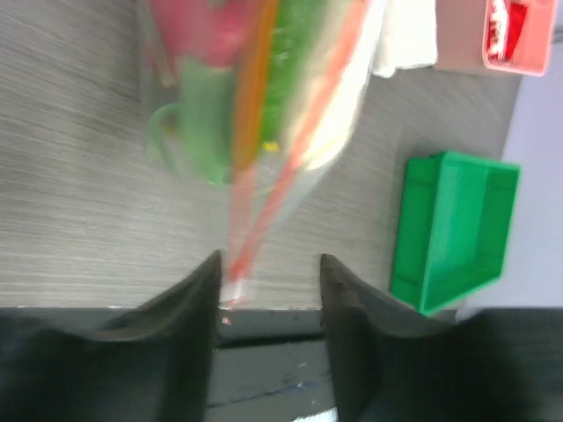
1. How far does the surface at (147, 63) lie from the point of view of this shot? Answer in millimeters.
256 millimeters
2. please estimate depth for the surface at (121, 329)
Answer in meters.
0.068 meters
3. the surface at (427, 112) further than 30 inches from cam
no
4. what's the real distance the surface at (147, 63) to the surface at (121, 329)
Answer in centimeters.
24.1 centimeters
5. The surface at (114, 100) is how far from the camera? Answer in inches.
9.7 inches
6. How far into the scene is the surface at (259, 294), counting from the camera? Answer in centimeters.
37.1 centimeters
